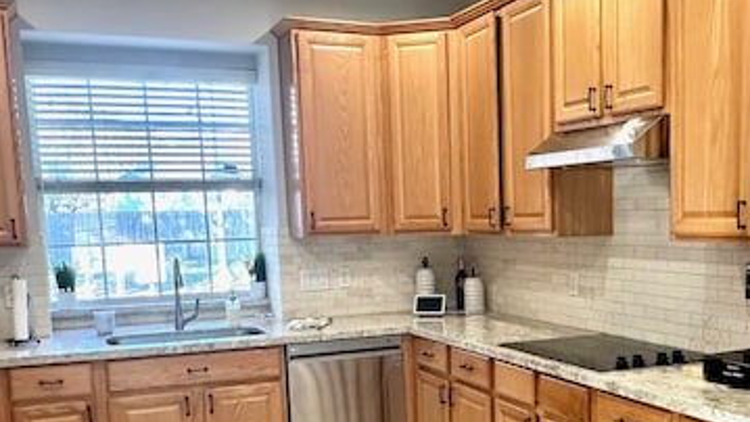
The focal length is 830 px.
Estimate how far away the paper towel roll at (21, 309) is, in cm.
388.5
